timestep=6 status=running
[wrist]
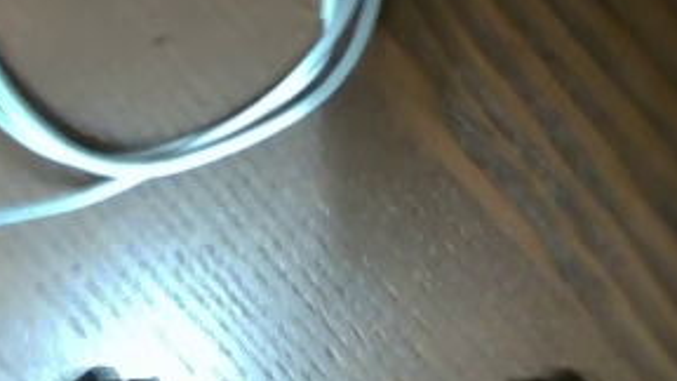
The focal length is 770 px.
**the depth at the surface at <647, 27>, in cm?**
15.7 cm.

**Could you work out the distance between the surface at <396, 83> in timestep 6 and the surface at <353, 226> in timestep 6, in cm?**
3.2 cm.

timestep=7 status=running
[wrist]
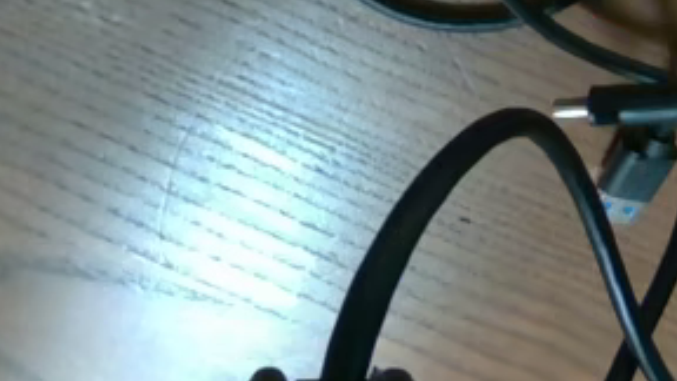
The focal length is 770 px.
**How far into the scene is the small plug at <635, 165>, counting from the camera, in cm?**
19.4 cm.

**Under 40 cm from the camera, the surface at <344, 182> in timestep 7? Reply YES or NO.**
YES.

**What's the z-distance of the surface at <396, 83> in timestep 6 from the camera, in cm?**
16.1 cm.

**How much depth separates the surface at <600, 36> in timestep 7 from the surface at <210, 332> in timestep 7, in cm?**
6.0 cm.

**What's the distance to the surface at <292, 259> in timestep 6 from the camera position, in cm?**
16.8 cm.

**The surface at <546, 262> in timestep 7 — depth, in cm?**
22.5 cm.

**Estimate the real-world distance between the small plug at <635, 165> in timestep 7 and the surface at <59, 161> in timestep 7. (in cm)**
15.6 cm.

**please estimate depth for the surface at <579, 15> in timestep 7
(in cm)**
18.5 cm.

